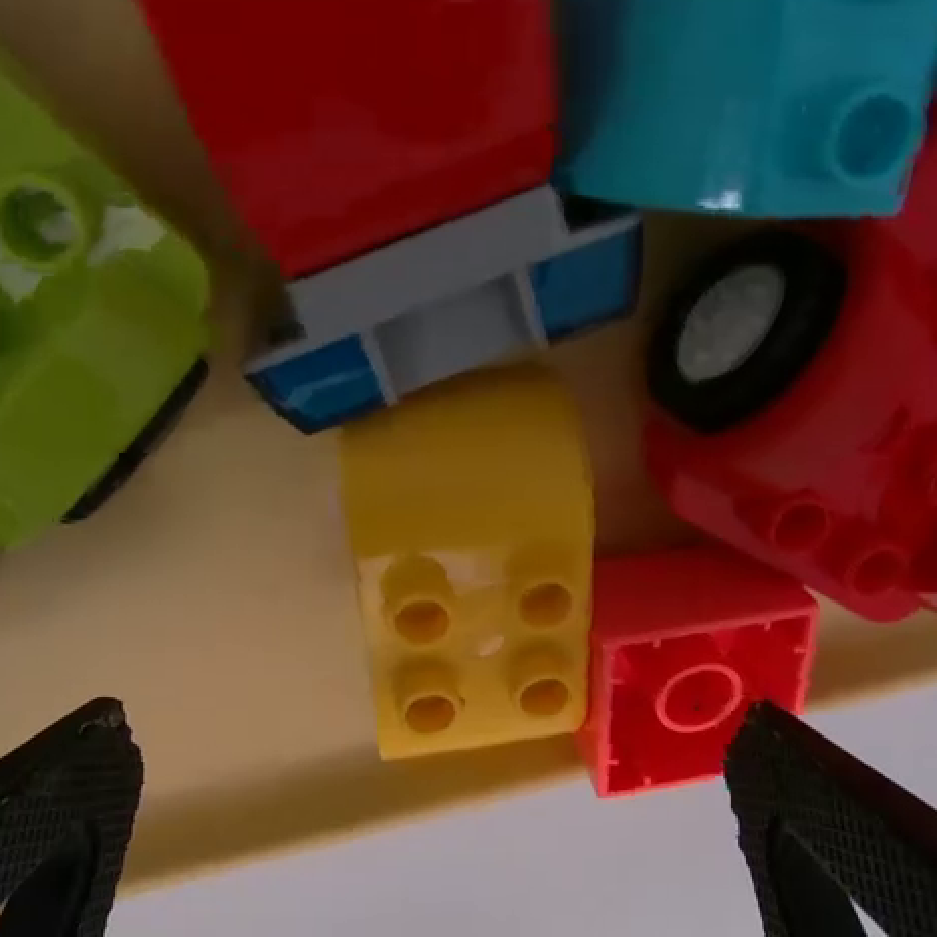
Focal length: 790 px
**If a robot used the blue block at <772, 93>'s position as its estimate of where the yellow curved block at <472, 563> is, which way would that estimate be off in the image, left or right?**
right

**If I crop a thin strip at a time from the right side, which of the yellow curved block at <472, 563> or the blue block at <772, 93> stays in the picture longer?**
the yellow curved block

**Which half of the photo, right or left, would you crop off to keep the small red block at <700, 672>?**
left

